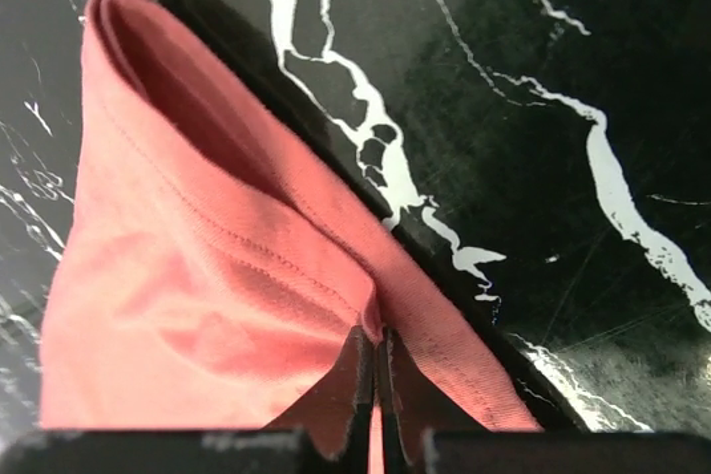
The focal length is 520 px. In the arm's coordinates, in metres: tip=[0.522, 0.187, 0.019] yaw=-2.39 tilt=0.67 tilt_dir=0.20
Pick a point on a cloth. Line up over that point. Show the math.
Cloth: pixel (222, 267)
Going straight down, the gripper lands at: (388, 330)
Error right in the picture: about -0.043 m
Error up in the picture: about 0.018 m
Picture right, in the arm's axes = (cos(yaw), sin(yaw)) = (cos(-2.39), sin(-2.39)) = (-0.731, -0.683)
Picture up, in the arm's axes = (-sin(yaw), cos(yaw)) = (0.683, -0.731)
Move = error right * picture right + error up * picture up = -0.043 * (-0.731, -0.683) + 0.018 * (0.683, -0.731) = (0.044, 0.016) m
New position = tip + move = (0.522, 0.187) + (0.044, 0.016) = (0.566, 0.203) m
Distance to move = sqrt(0.044^2 + 0.016^2) = 0.047 m
Lined up before moving (within 0.02 m)? 0.047 >= 0.02, so no
